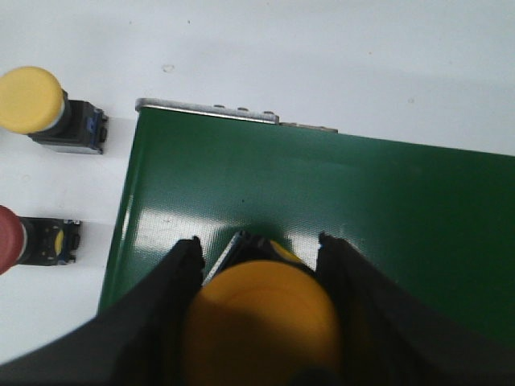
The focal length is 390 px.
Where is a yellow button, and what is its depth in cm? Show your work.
Position in the image: (30, 92)
Opposite edges: (31, 67), (31, 132)
Size in pixels = 132 - 67 = 65 px
Actual size ≈ 3.6 cm
Depth = focal length × actual size / size in pixels = 390 × 3.6 / 65 = 21.6 cm
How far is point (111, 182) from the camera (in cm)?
28.0
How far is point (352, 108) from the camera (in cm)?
29.0
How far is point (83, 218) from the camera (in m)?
0.28
